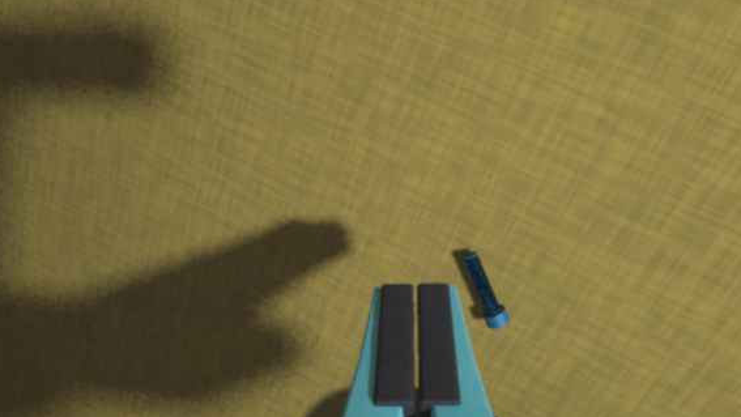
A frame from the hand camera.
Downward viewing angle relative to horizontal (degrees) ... 63°
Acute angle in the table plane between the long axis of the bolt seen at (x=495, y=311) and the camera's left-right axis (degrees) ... 64°
